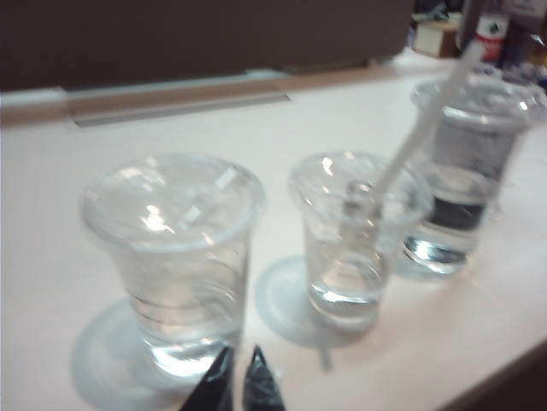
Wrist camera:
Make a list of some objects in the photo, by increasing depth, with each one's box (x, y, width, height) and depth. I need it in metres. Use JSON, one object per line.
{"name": "clear plastic cup", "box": [81, 153, 184, 228], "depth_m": 0.194}
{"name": "clear plastic cup", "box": [289, 151, 143, 180], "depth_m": 0.244}
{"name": "clear plastic cup", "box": [404, 77, 140, 201], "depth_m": 0.273}
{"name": "dark monitor", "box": [0, 0, 414, 91], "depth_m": 0.648}
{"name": "red and white bottle", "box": [475, 0, 34, 64], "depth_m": 0.914}
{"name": "cardboard box", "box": [413, 21, 46, 37], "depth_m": 1.122}

